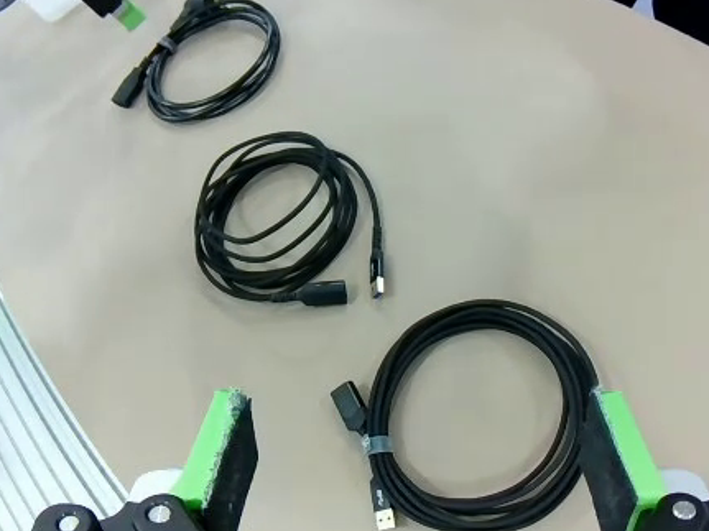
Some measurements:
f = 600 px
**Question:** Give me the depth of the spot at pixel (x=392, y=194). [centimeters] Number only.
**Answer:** 46.1

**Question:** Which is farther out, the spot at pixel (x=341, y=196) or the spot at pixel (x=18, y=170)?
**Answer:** spot at pixel (x=18, y=170)

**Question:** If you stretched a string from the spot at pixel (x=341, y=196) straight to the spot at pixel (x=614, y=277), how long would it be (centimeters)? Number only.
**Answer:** 21.3

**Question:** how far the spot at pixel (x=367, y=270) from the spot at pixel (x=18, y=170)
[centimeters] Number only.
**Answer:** 45.5

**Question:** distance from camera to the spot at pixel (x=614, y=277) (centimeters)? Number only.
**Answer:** 38.7

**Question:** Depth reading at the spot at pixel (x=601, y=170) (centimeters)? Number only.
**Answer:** 42.2

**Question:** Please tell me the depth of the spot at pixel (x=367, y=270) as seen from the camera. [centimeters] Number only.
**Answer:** 43.9

